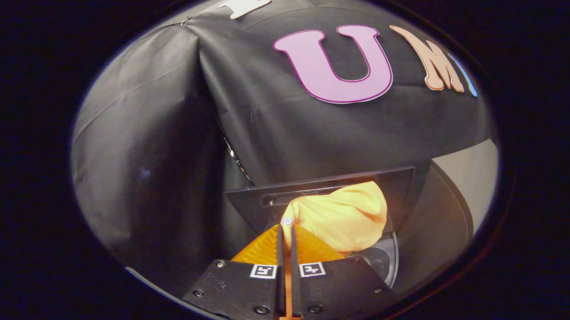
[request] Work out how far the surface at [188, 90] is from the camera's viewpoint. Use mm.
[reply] 258
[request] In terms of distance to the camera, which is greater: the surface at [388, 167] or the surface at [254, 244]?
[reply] surface at [388, 167]
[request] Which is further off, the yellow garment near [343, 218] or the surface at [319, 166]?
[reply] surface at [319, 166]
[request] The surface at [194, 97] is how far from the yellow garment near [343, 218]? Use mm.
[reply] 438
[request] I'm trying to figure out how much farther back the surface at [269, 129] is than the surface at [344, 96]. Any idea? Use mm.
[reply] 95
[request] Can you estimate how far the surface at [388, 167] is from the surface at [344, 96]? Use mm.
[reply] 293
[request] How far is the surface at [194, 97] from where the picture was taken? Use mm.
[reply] 288
